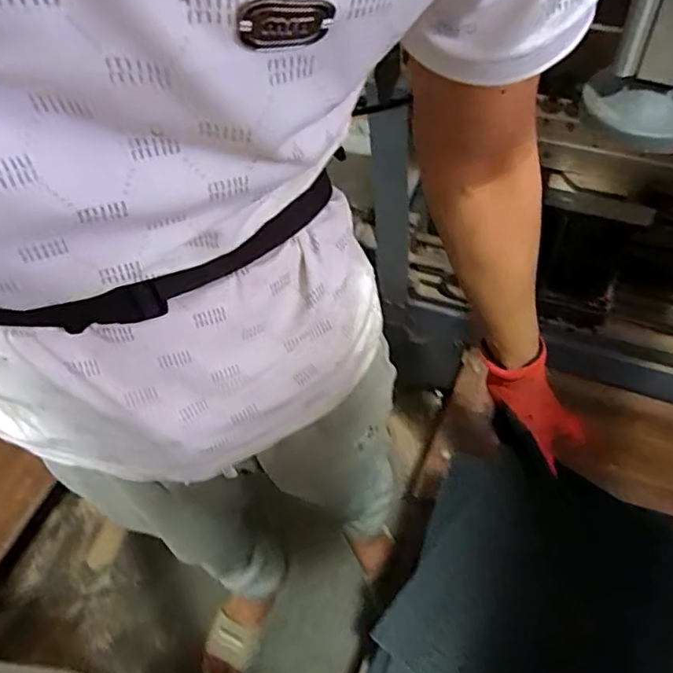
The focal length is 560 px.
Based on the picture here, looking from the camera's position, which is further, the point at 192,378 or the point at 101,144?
the point at 192,378

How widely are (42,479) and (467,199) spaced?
1.295 m

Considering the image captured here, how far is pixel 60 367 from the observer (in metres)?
0.344

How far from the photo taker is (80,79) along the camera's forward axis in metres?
0.197

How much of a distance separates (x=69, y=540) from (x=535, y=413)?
118.7 centimetres

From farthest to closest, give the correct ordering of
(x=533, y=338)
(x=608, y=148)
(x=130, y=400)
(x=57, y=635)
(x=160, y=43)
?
(x=57, y=635) > (x=608, y=148) > (x=533, y=338) > (x=130, y=400) > (x=160, y=43)

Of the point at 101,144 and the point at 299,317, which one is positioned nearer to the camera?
the point at 101,144

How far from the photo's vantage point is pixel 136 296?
12.54 inches

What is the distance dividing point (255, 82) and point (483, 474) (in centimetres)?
53.4

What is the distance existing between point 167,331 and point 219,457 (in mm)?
122

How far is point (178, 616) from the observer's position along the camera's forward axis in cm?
120.9

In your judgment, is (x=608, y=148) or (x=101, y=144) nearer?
(x=101, y=144)

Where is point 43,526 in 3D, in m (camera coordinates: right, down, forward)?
(-0.679, 0.453, 1.352)

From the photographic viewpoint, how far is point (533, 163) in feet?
1.325

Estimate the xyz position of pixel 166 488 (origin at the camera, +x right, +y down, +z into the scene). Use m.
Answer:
(-0.148, 0.137, 0.502)

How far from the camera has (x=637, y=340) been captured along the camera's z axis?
911 millimetres

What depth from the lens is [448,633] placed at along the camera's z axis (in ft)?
1.837

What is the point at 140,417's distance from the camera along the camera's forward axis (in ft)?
1.197

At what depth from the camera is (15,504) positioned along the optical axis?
4.263 ft

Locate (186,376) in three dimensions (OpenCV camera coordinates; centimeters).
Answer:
(-9.2, 2.7, 36.1)

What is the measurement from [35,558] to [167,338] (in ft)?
4.017

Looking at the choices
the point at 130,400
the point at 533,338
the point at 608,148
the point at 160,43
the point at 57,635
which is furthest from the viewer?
the point at 57,635

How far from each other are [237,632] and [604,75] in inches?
43.22
